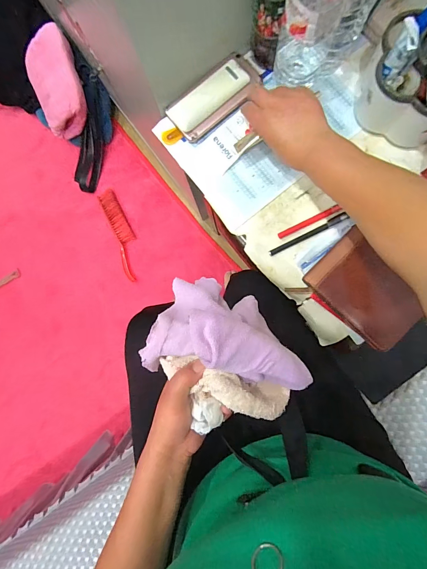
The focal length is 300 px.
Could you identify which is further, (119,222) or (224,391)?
(119,222)

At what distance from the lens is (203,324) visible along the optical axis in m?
0.29

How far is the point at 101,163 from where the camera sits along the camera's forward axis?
1142 millimetres

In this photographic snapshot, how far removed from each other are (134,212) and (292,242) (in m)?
0.80

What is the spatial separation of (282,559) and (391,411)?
423mm

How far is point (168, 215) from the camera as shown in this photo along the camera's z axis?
3.649ft

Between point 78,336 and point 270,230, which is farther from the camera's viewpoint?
point 78,336

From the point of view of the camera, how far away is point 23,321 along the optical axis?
3.528 feet

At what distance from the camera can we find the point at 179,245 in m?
1.10

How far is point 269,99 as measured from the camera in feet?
1.30

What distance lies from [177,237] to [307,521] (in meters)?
0.97

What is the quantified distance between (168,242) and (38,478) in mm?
950

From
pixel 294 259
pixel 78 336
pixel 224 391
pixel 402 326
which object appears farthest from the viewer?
pixel 78 336

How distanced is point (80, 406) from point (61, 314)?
330mm

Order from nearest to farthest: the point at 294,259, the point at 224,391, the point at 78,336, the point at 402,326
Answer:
the point at 224,391, the point at 402,326, the point at 294,259, the point at 78,336

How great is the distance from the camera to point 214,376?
0.31 metres

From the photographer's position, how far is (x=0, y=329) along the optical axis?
1.12 metres

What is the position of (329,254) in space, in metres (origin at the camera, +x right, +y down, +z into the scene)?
(0.168, -0.043, 0.431)

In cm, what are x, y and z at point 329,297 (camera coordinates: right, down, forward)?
(16.4, 1.8, 42.0)

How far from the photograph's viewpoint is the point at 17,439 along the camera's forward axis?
1077mm

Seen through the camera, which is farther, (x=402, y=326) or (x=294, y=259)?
(x=294, y=259)

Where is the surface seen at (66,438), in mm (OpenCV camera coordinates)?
(-517, 541, 1052)

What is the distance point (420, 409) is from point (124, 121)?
127.4 centimetres
